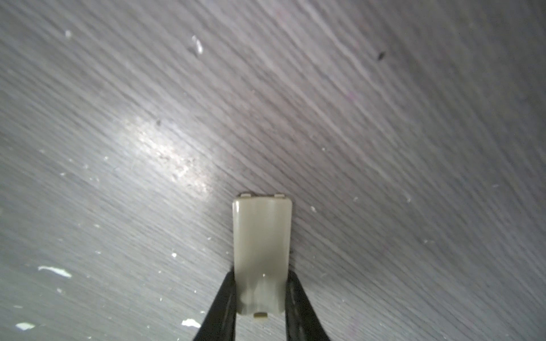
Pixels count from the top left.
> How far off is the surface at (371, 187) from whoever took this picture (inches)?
The depth is 3.0 inches.
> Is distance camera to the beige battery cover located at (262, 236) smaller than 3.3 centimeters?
no
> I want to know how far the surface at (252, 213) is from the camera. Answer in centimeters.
I'd estimate 7.7 centimeters.
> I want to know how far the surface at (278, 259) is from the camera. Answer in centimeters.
Estimated at 8.1 centimeters.
